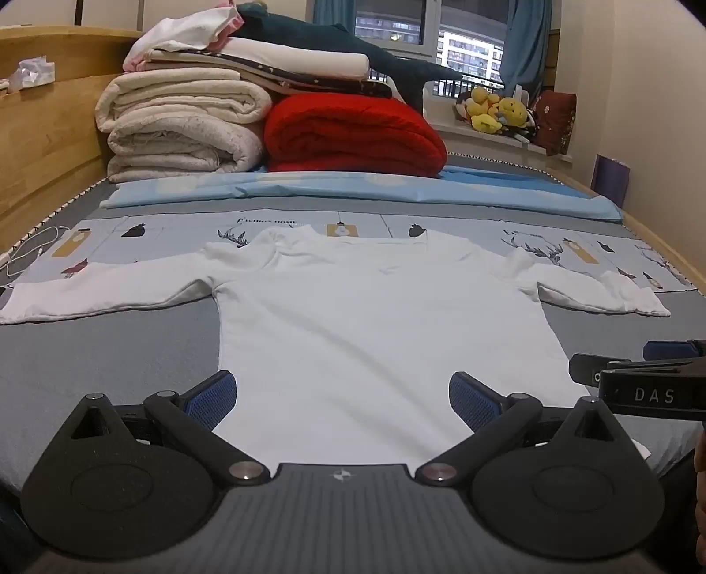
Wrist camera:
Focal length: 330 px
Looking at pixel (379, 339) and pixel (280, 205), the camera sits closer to pixel (379, 339).
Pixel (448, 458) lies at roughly 0.06m from the camera.
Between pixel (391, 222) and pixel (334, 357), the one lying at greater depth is pixel (391, 222).
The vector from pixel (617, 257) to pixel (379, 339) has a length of 0.81m.
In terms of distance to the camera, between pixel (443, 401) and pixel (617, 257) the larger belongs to pixel (617, 257).
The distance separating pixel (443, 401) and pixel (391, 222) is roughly 0.48m.
